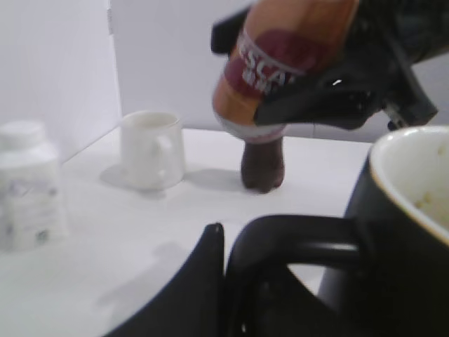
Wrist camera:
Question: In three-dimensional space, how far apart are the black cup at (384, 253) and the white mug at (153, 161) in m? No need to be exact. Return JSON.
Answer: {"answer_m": 0.40}

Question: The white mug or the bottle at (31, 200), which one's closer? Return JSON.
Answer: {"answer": "bottle"}

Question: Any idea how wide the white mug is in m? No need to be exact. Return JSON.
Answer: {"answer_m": 0.08}

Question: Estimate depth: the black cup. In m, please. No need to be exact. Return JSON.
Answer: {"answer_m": 0.07}

